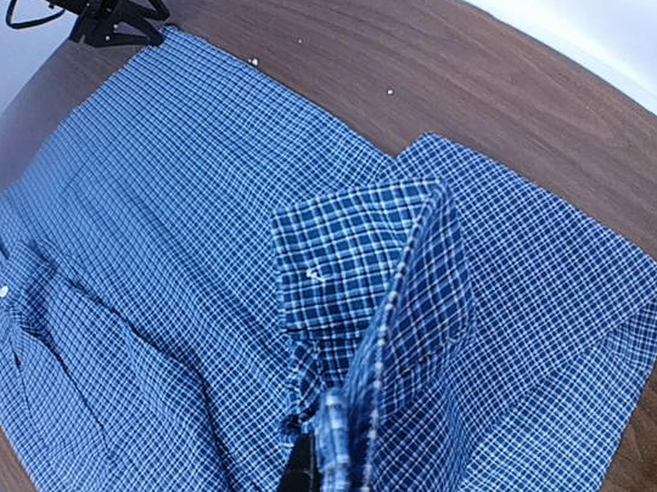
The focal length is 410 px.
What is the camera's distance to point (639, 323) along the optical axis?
22.6 centimetres

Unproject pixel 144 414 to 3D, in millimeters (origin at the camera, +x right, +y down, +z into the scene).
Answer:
(-140, 130, 276)

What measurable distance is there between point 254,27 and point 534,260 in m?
0.343

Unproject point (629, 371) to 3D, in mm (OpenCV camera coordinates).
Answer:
(202, 85, 217)

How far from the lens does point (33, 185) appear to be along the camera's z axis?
0.392m

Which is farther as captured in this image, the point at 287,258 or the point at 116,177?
the point at 116,177

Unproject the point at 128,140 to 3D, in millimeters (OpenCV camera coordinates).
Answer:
(-201, -106, 372)

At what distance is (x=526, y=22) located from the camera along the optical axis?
32.2cm

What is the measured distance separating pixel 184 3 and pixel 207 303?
380 mm

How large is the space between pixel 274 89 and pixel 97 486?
0.378m

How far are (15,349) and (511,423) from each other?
44.2 cm

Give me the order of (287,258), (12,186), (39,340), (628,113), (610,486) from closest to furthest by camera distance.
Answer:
1. (287,258)
2. (610,486)
3. (628,113)
4. (39,340)
5. (12,186)

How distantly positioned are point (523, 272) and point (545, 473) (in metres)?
0.135

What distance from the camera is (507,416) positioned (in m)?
0.229

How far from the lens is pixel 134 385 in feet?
0.943

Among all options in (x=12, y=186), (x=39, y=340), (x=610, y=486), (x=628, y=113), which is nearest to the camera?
(x=610, y=486)

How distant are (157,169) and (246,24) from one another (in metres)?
0.181

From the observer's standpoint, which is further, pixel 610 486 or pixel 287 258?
pixel 610 486

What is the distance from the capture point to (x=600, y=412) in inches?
8.49

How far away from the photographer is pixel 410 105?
31.4cm

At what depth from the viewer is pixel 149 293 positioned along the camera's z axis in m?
0.313

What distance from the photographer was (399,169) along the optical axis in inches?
11.59

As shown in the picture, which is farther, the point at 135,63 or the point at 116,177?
the point at 135,63
